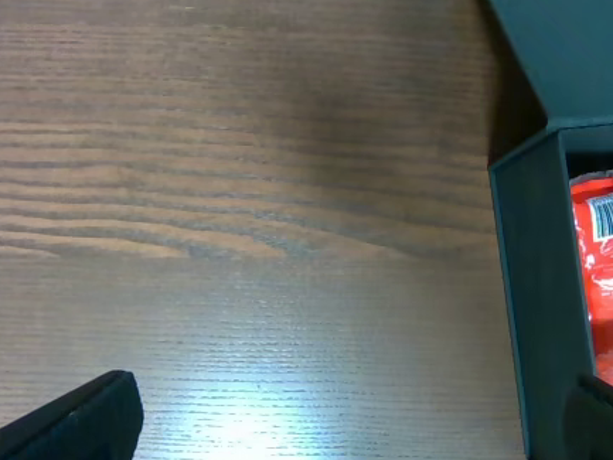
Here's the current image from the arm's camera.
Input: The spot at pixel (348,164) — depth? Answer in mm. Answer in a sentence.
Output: The camera is separated from the spot at pixel (348,164) by 280 mm.
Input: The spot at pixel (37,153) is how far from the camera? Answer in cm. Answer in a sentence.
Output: From where the picture was taken, the spot at pixel (37,153) is about 28.7 cm away.
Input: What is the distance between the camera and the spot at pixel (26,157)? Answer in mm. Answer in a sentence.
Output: The spot at pixel (26,157) sits 287 mm from the camera.
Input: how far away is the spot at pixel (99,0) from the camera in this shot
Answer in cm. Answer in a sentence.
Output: The z-distance from the camera to the spot at pixel (99,0) is 29.4 cm.
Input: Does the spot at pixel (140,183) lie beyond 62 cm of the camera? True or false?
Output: false
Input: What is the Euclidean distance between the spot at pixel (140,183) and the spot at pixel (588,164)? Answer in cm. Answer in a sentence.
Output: The distance of the spot at pixel (140,183) from the spot at pixel (588,164) is about 25.9 cm.
